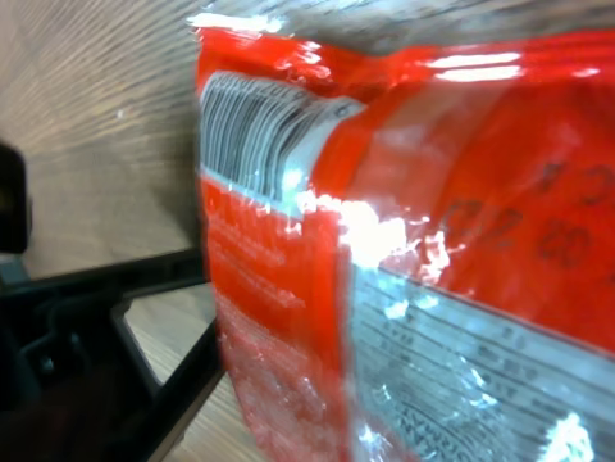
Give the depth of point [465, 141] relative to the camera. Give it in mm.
62 millimeters

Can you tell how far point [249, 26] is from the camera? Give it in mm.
109 millimeters

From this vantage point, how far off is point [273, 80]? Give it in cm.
9.0 centimeters

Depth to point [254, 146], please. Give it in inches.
3.3 inches

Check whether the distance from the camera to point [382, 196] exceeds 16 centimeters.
no

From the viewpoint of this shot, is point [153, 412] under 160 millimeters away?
yes

